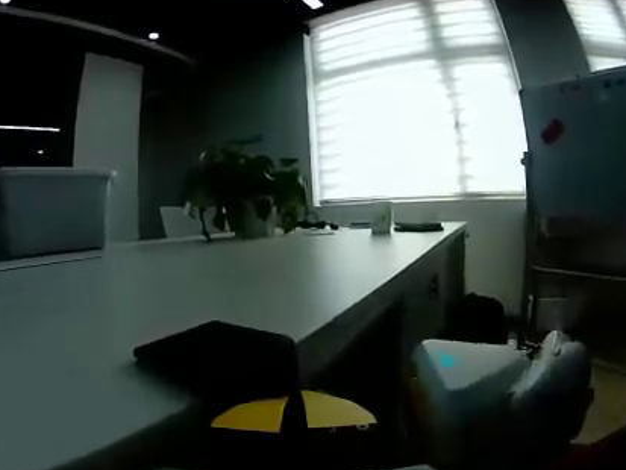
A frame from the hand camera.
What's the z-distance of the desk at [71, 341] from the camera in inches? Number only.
4.9
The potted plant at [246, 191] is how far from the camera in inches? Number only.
37.4
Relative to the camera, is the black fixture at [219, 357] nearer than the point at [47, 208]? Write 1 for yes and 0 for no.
1
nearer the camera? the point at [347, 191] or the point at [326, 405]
point at [326, 405]
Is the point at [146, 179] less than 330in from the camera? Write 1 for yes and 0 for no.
1
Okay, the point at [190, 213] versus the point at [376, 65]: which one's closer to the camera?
point at [190, 213]
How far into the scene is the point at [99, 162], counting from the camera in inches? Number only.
98.6
